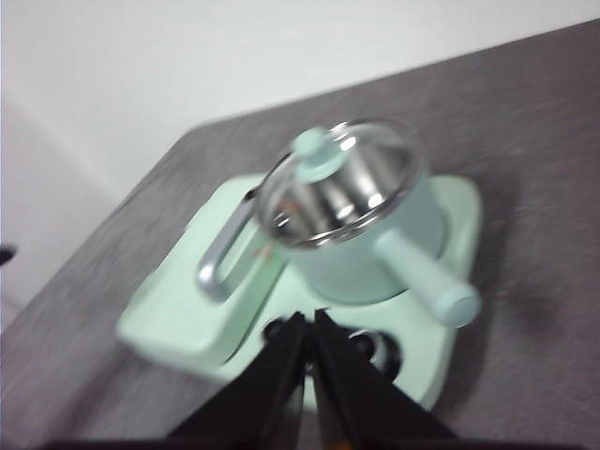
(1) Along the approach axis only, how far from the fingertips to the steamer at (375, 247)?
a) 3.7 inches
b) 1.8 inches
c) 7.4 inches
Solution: c) 7.4 inches
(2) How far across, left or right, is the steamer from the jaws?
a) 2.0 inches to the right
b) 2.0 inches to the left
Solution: a) 2.0 inches to the right
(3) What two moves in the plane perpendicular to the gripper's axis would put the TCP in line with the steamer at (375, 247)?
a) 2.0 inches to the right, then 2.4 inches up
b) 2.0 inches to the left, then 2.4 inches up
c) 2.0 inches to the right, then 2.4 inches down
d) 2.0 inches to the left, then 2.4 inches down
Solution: c) 2.0 inches to the right, then 2.4 inches down
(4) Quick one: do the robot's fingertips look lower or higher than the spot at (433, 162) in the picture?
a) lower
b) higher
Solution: a) lower
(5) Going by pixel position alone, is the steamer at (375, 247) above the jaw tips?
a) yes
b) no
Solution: a) yes
